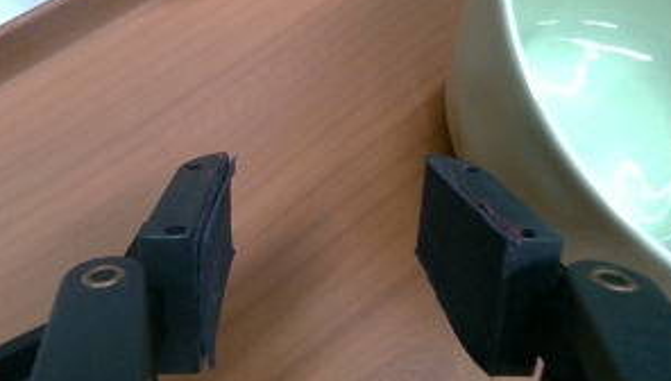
Distance of the bowl at (615, 112) from the lens, in cm? -> 17.0 cm
Now find how far the bowl at (615, 112) is from the spot at pixel (137, 60). (in cm) -> 15.3 cm
please estimate depth for the spot at pixel (137, 60)
(in cm) -> 14.0 cm
What's the depth to the spot at pixel (497, 5), in cm? -> 9.7 cm
Checking: how far is the spot at pixel (91, 87) from the spot at pixel (660, 10), in cm? -> 17.7 cm
How far is the spot at pixel (653, 359) from where the picture was taken, in cm? -> 5.9 cm
the depth at the spot at pixel (415, 266), in cm? -> 14.8 cm
